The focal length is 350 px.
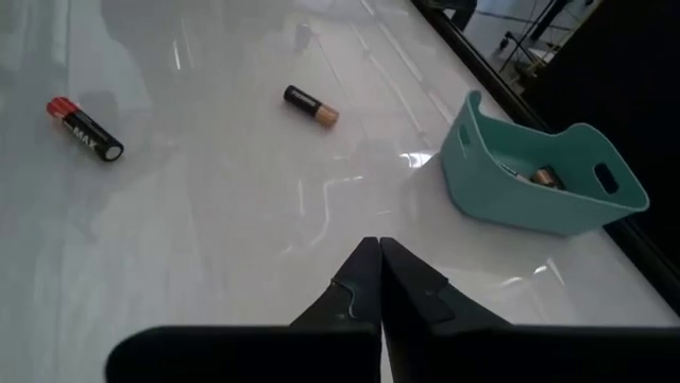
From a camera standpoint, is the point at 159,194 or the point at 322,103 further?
the point at 322,103

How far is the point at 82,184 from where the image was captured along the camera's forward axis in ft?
0.637

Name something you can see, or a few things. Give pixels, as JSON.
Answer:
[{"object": "teal plastic bin", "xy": [537, 182]}]

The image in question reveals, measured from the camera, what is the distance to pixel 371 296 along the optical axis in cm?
6.8

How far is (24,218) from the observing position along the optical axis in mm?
174

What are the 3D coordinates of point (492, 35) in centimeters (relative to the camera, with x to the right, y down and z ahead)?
(131.4, -138.8, 300.2)

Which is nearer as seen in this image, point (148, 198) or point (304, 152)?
point (148, 198)

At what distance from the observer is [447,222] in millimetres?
271

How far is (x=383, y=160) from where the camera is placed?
0.952 feet

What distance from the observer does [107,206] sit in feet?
0.629

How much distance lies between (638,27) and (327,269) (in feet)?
4.537

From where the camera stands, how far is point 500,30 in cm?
314.2

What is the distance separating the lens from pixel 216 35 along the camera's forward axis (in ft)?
1.044

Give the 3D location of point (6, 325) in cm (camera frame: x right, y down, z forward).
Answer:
(-14.5, 5.7, 14.7)

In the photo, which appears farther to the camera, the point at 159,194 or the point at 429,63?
the point at 429,63

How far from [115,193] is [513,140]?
13.26 inches

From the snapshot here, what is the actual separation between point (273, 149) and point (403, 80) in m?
0.193

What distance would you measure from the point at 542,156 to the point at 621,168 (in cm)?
6.8
